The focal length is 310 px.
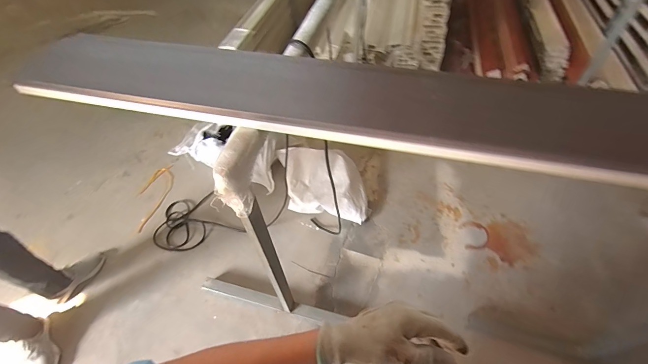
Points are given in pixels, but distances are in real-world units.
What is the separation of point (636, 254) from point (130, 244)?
2492 mm

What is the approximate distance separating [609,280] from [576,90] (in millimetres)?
1200

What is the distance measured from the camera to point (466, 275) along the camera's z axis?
1.395m

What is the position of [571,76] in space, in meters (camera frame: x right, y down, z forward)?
(1.338, -0.570, 1.687)

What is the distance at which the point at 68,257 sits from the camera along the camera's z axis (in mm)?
1569

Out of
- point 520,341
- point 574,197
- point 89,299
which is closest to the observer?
point 520,341

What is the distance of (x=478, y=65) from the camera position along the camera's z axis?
6.440ft

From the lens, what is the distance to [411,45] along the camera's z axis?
5.371 ft

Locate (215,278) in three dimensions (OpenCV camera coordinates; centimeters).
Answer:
(-50.1, 44.7, 145.0)

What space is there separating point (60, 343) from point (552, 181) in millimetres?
2447

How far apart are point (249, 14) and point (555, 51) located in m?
1.717

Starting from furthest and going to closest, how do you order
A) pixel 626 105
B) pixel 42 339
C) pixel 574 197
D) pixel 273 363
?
1. pixel 574 197
2. pixel 42 339
3. pixel 626 105
4. pixel 273 363

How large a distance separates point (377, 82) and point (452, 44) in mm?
1821

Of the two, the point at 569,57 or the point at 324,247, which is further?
the point at 569,57

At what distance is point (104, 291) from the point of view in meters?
1.494

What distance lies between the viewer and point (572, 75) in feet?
5.543

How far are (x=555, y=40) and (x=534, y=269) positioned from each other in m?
1.282

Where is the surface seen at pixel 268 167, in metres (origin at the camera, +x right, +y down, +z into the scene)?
(-0.303, -0.079, 1.696)

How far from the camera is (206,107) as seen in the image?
63.3cm

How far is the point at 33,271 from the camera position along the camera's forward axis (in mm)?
1308

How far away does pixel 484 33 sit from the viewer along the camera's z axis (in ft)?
6.892

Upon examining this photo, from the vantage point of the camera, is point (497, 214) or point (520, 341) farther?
point (497, 214)
